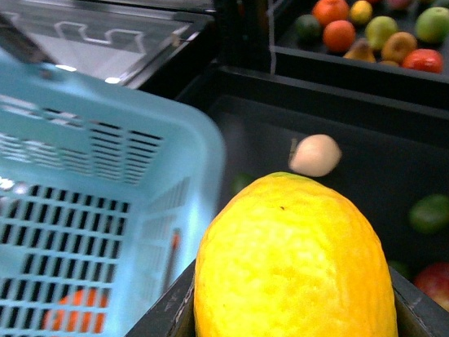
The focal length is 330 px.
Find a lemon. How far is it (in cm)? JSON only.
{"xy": [294, 299], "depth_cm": 6.4}
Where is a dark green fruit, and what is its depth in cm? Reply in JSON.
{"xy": [435, 210], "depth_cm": 53.8}
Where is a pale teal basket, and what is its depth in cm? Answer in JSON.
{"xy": [111, 168], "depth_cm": 35.0}
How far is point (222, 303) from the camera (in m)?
0.067
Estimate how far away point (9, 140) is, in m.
0.305
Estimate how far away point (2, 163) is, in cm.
34.6
